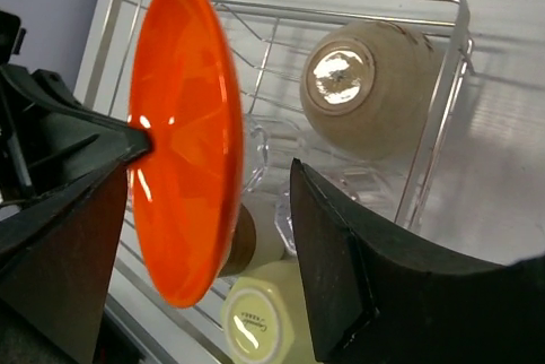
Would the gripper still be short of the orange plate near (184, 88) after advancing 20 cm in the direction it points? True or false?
False.
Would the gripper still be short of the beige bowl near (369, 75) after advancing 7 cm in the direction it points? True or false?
True.
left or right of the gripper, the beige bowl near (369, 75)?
right
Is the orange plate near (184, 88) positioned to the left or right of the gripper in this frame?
left
